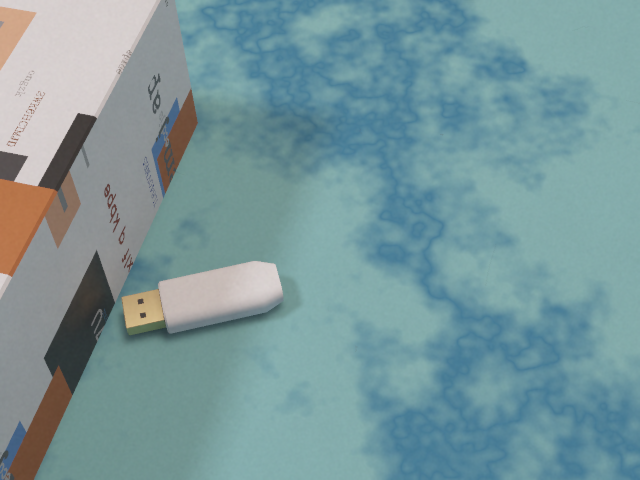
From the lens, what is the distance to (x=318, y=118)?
1.271ft

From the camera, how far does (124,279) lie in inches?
13.61

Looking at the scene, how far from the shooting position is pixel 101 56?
315 millimetres

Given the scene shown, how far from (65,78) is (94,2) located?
0.108 ft

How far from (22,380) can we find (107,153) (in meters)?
0.070

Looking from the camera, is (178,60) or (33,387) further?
(178,60)

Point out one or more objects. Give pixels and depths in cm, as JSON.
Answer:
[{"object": "plug", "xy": [204, 298], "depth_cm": 33.1}]

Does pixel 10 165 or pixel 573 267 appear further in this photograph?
pixel 573 267

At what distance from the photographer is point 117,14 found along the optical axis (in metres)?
0.326

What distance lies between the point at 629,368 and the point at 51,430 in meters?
0.171

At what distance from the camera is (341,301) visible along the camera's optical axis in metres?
0.340

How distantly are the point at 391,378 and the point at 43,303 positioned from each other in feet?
0.342

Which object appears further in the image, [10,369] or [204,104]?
[204,104]

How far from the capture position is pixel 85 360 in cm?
32.7

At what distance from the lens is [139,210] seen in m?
0.347

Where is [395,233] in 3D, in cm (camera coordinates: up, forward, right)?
(0.2, 35.5, 2.5)

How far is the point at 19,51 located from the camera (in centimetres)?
31.7

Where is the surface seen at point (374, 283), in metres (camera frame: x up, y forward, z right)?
(-0.014, 0.344, 0.017)
